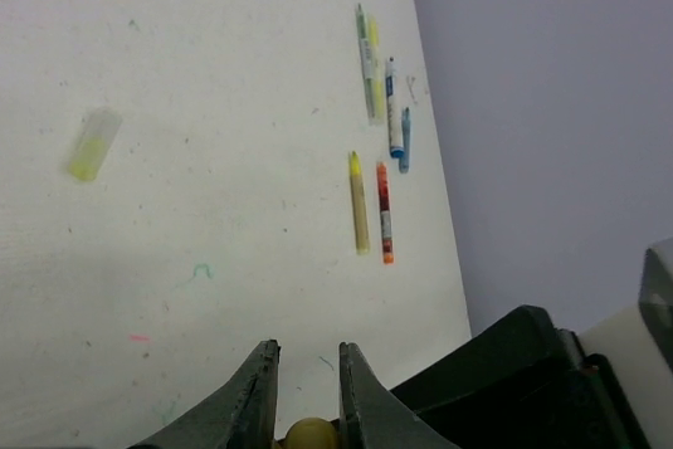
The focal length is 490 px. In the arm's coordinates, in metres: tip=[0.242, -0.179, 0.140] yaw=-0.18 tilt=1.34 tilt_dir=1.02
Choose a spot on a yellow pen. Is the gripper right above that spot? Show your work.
Yellow pen: pixel (356, 180)
Spot straight below the gripper: (60, 371)
Gap right in the picture ≈ 0.265 m
Gap up in the picture ≈ 0.211 m
Picture right, in the arm's axes = (cos(yaw), sin(yaw)) = (cos(-0.18), sin(-0.18)) = (0.984, -0.179)
Picture up, in the arm's axes = (-sin(yaw), cos(yaw)) = (0.179, 0.984)
Move = gap right × picture right + gap up × picture up = 0.265 × (0.984, -0.179) + 0.211 × (0.179, 0.984) = (0.299, 0.160) m
Goal = tip + move = (0.242, -0.179) + (0.299, 0.160) = (0.541, -0.019) m
Length of the move = √(0.299² + 0.160²) = 0.339 m
Lined up (within 0.02 m)? 0.339 ≥ 0.02, so no
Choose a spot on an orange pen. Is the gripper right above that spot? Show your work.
Orange pen: pixel (381, 167)
Spot straight below the gripper: (60, 371)
Gap right in the picture ≈ 0.328 m
Gap up in the picture ≈ 0.256 m
Picture right, in the arm's axes = (cos(yaw), sin(yaw)) = (cos(-0.18), sin(-0.18)) = (0.984, -0.179)
Picture up, in the arm's axes = (-sin(yaw), cos(yaw)) = (0.179, 0.984)
Move = gap right × picture right + gap up × picture up = 0.328 × (0.984, -0.179) + 0.256 × (0.179, 0.984) = (0.369, 0.193) m
Goal = tip + move = (0.242, -0.179) + (0.369, 0.193) = (0.611, 0.014) m
Length of the move = √(0.369² + 0.193²) = 0.416 m
Lined up (within 0.02 m)? 0.416 ≥ 0.02, so no
